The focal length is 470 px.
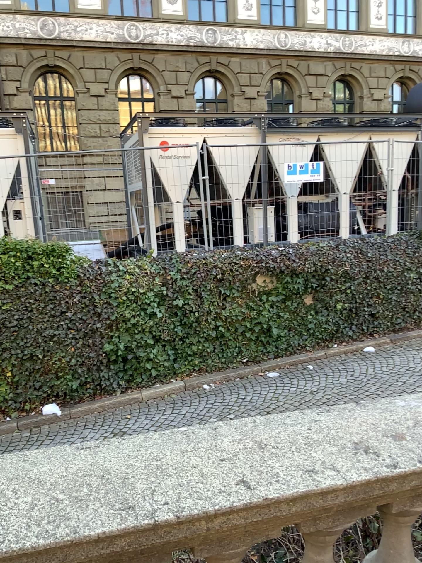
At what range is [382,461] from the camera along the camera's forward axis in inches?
40.4

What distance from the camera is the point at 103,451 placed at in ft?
3.45

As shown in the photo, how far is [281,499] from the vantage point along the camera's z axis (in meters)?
0.95

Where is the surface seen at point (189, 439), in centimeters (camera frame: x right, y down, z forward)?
(-5, 39, 110)

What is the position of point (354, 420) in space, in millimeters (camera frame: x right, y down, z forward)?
(370, 372, 1197)

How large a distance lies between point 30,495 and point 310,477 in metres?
0.56

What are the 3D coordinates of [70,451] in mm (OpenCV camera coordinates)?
(-315, 396, 1051)

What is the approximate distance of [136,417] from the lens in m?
1.26

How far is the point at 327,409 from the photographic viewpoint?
4.16 feet

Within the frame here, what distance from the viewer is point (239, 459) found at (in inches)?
40.2

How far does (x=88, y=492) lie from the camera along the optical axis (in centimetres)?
90

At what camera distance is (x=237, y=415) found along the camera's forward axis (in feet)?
4.09

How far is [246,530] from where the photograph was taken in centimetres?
101

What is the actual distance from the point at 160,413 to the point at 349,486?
1.73ft
